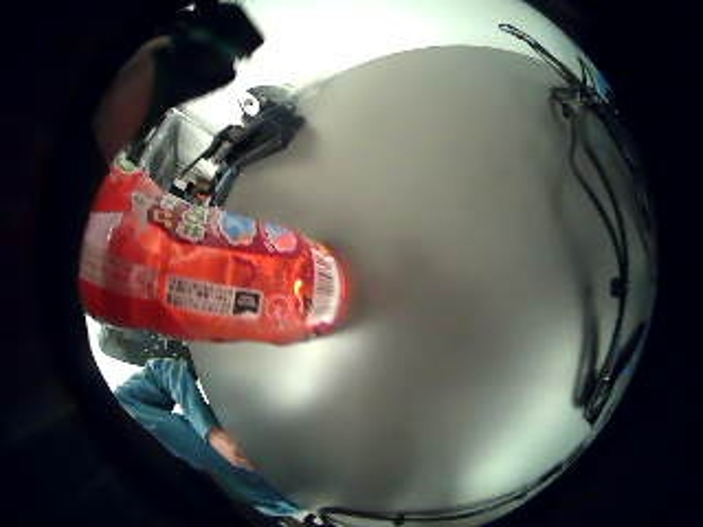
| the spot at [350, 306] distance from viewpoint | 3.9 in. |
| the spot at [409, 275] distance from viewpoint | 3.4 in. |
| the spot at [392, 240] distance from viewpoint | 3.7 in. |
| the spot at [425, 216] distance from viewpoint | 3.5 in. |
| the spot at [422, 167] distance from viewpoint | 3.7 in. |
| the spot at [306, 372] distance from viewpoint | 4.1 in. |
